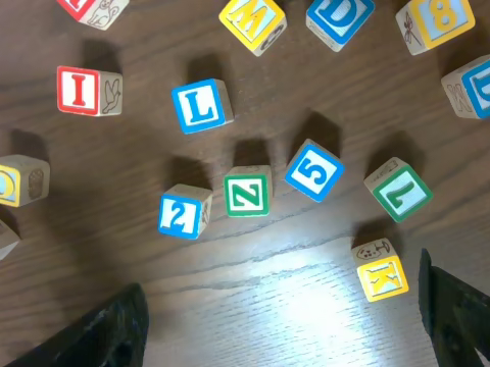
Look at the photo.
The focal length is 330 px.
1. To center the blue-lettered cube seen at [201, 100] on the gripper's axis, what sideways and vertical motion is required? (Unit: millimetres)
48 mm to the left, 30 mm up.
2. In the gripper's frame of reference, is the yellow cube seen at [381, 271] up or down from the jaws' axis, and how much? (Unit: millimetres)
82 mm down.
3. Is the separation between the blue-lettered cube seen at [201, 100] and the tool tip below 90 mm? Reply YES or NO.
NO.
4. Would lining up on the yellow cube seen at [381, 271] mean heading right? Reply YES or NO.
YES.
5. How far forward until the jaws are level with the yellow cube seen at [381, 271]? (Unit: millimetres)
113 mm.
